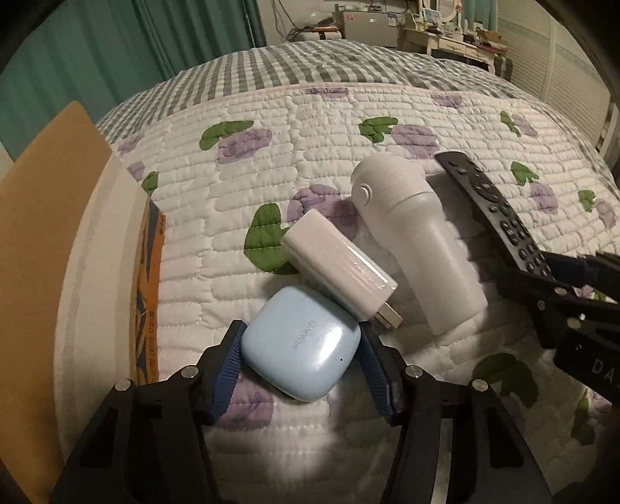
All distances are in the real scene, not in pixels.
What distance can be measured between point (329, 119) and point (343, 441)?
22.2 cm

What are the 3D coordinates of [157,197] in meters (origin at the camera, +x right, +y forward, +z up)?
(-0.114, 0.161, 0.054)

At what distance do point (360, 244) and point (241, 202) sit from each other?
8.0 centimetres

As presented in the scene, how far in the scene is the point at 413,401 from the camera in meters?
0.061

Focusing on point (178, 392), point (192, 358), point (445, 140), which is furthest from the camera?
point (445, 140)

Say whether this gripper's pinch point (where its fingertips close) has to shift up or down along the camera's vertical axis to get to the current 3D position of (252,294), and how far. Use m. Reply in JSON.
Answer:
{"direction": "up", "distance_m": 0.020}

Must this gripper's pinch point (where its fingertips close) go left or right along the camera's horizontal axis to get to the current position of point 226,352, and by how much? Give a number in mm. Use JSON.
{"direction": "left", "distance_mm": 29}

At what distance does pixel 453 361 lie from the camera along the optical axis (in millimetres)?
98

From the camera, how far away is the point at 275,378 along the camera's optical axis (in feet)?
0.302

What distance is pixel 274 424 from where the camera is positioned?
0.091 meters

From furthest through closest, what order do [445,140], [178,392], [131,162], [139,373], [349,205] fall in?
[131,162], [445,140], [349,205], [139,373], [178,392]

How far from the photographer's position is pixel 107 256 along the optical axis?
0.271 ft

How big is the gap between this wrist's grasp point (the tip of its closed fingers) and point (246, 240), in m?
0.058

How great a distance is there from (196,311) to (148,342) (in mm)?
33

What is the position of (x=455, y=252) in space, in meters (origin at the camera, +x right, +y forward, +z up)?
(0.075, 0.098, 0.006)

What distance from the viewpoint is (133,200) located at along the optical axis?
0.366 feet

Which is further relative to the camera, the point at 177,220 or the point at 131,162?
the point at 131,162

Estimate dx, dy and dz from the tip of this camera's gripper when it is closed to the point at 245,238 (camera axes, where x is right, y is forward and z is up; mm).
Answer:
(-32, 7, 51)

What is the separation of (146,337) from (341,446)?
0.361 feet

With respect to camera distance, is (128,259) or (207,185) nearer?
(128,259)

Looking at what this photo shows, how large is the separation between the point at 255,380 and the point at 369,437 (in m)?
0.061

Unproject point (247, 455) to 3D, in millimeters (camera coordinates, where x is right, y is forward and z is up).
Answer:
(-25, 83, -89)

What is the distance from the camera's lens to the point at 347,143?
162mm

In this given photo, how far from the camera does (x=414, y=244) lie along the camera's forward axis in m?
0.102

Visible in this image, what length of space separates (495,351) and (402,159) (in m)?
0.121

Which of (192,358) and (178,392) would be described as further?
(192,358)

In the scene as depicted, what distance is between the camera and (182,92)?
0.777 feet
